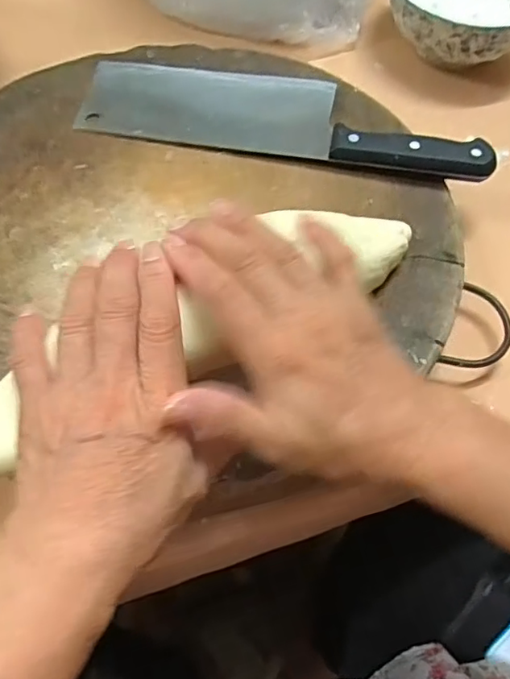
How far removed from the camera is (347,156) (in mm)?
379

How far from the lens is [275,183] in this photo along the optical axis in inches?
15.02

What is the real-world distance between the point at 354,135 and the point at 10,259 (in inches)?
9.32

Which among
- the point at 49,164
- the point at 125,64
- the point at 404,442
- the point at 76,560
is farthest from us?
the point at 125,64

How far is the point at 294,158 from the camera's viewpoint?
1.276 ft

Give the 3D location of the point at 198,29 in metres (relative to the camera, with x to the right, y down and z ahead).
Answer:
(-0.051, -0.285, 0.524)

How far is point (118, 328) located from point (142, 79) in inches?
10.36

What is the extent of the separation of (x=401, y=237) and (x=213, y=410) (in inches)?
6.77

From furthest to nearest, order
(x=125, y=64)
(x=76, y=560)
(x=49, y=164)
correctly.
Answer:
(x=125, y=64), (x=49, y=164), (x=76, y=560)

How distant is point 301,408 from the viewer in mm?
239

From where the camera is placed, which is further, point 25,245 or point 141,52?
point 141,52

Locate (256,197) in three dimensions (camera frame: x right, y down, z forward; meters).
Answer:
(0.002, -0.095, 0.376)

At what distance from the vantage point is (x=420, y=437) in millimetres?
241

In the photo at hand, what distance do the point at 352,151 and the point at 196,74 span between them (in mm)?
141

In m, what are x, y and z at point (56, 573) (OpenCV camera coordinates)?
(-0.072, 0.086, 0.208)

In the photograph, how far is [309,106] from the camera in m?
0.408

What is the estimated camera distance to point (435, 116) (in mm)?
486

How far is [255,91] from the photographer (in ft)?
1.363

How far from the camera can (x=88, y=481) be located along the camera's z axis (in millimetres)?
223

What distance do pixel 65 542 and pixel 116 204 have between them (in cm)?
23.0

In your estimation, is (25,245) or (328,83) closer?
(25,245)

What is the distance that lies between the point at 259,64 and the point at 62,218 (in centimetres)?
20.7

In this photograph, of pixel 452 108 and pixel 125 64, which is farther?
pixel 452 108
